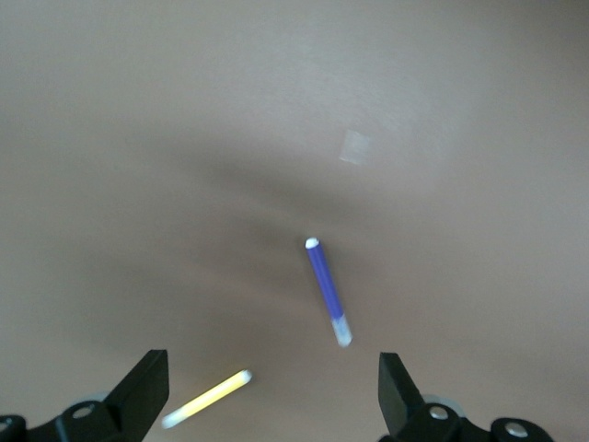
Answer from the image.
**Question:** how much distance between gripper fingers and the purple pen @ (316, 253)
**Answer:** 0.227 meters.

